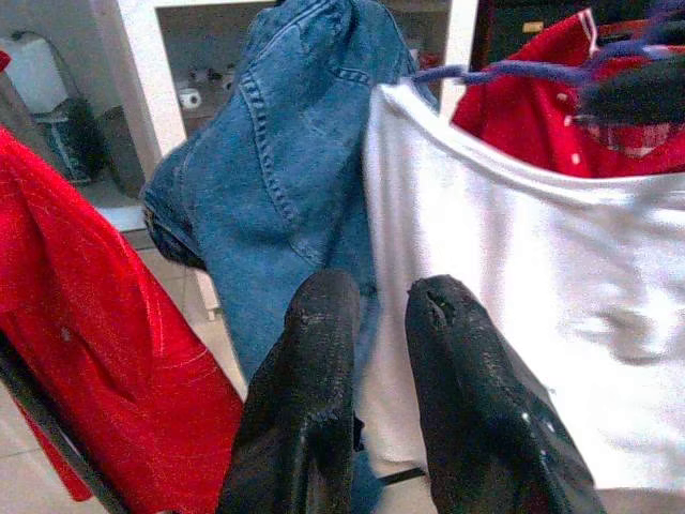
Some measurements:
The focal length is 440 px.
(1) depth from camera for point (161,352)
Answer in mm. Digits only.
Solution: 276
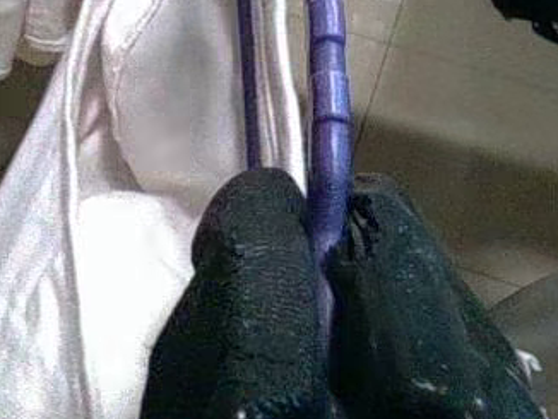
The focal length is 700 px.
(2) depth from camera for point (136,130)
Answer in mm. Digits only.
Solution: 181
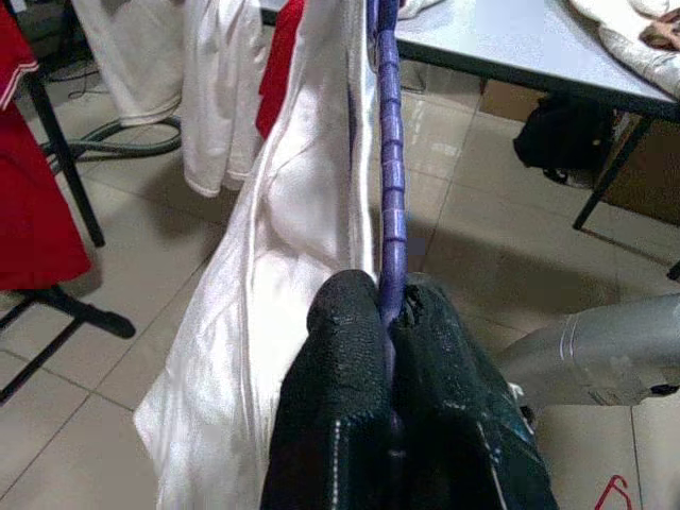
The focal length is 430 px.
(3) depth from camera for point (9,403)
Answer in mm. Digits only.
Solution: 853
